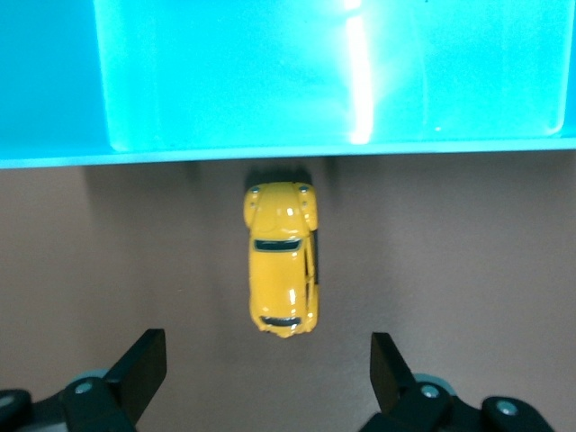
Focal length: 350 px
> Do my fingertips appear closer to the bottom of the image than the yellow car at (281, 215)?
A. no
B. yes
B
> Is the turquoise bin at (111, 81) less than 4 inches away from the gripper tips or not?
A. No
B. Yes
A
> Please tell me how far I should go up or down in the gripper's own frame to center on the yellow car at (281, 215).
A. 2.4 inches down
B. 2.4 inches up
B
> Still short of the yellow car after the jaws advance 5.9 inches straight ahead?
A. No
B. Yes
A
